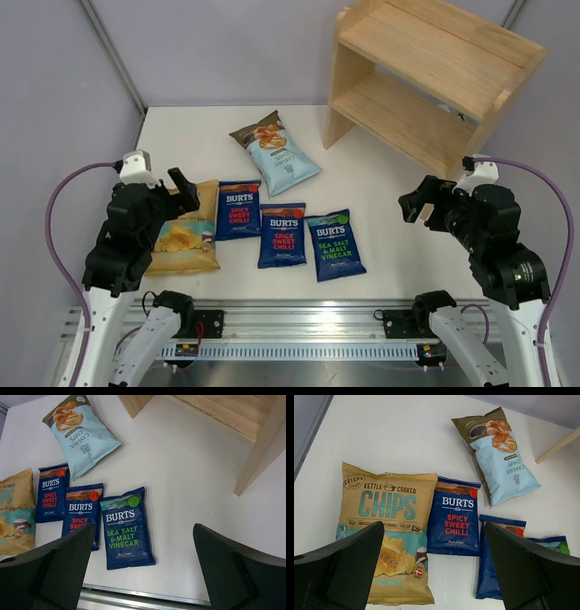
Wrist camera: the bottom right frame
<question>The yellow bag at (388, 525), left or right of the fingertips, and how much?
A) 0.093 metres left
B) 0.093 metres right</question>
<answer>A)</answer>
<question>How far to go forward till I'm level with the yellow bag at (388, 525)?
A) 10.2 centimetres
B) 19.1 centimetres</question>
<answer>A)</answer>
